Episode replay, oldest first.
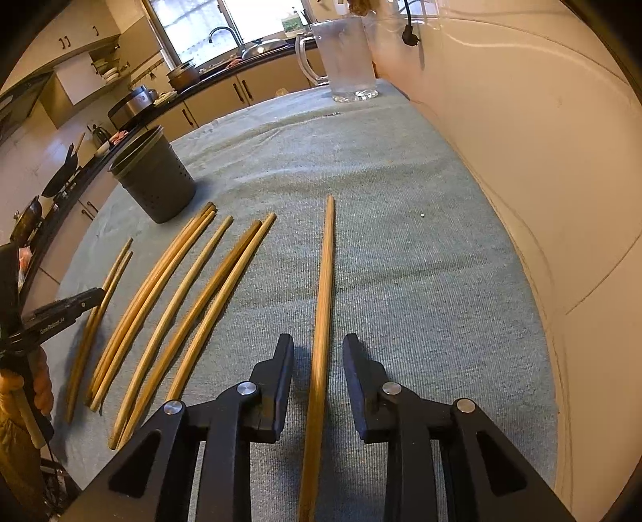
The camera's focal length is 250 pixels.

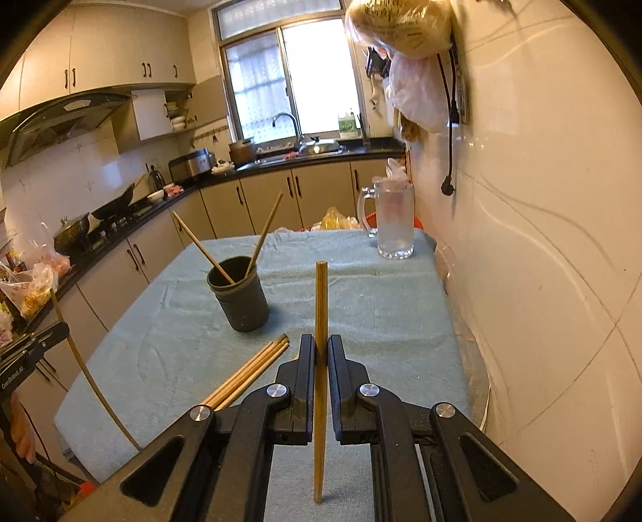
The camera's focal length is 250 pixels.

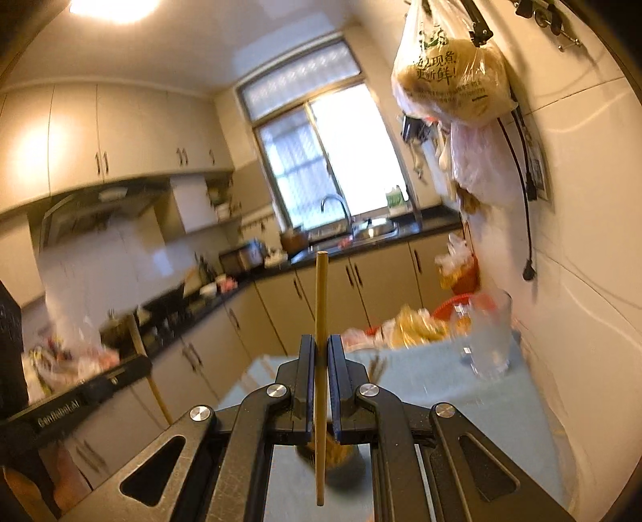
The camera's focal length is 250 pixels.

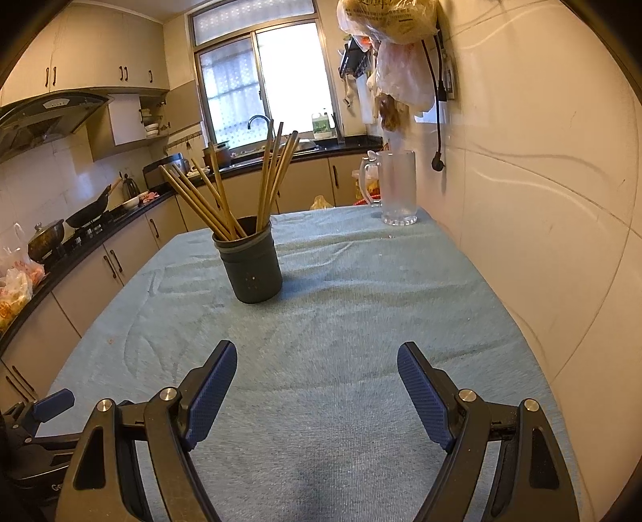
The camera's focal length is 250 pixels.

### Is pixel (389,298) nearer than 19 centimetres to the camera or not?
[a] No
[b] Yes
[a] No

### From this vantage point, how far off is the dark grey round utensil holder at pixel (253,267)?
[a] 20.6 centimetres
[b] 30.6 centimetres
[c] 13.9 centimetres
[b] 30.6 centimetres

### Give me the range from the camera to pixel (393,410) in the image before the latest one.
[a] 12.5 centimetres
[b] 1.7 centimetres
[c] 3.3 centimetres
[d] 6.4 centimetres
[d] 6.4 centimetres

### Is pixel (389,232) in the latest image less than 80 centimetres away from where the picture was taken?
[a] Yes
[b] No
[a] Yes

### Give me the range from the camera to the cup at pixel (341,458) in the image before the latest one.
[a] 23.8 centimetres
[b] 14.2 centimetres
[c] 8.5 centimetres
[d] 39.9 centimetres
[a] 23.8 centimetres

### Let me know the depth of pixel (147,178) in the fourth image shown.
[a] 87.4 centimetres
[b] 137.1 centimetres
[b] 137.1 centimetres

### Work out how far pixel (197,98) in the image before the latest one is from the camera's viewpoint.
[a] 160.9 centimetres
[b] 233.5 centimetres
[a] 160.9 centimetres

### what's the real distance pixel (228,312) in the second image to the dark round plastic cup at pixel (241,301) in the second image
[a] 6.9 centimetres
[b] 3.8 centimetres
[b] 3.8 centimetres

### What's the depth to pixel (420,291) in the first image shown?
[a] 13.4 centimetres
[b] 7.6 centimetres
[a] 13.4 centimetres

